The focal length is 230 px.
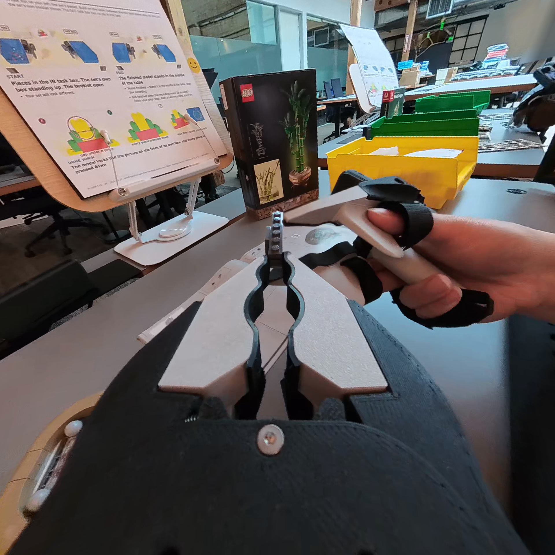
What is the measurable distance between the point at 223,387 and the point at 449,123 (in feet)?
2.913

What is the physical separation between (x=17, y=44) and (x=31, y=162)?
14.1 centimetres

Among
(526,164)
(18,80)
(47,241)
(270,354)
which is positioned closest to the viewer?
(270,354)

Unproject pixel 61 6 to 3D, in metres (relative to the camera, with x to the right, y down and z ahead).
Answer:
(-0.293, -0.368, 0.317)

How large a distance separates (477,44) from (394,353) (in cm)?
820.5

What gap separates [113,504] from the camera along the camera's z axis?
0.042 metres

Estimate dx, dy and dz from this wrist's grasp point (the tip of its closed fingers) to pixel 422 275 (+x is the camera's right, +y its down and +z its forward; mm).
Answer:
(109, 13, 21)

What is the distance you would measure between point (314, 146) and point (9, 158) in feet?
9.338

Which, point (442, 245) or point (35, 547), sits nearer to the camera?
point (35, 547)

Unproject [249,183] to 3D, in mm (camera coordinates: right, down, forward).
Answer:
(-62, -208, 514)

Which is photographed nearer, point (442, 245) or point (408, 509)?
point (408, 509)

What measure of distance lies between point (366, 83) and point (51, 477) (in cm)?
160.9

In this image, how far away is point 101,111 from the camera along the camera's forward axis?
0.348 meters

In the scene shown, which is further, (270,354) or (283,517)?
(270,354)

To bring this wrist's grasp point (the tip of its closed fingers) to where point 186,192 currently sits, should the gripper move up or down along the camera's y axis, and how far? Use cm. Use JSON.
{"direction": "up", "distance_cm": 104.2}

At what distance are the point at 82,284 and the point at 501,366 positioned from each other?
1.864 ft

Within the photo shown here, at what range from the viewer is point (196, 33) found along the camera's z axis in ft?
12.934

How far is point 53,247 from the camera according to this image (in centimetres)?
228.1

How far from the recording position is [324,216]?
0.149 m

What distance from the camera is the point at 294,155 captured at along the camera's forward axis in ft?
1.736

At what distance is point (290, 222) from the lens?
0.461 ft

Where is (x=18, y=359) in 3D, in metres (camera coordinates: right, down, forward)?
(-0.333, 0.105, 0.299)

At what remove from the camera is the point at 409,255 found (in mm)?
176

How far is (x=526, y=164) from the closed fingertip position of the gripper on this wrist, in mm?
819

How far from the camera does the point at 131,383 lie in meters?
0.066

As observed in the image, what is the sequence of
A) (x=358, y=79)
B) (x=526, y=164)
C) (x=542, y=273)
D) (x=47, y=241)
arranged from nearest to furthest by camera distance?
(x=542, y=273)
(x=526, y=164)
(x=358, y=79)
(x=47, y=241)

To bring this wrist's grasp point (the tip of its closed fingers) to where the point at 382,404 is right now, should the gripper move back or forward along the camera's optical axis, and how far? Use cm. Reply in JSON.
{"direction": "back", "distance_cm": 9.3}
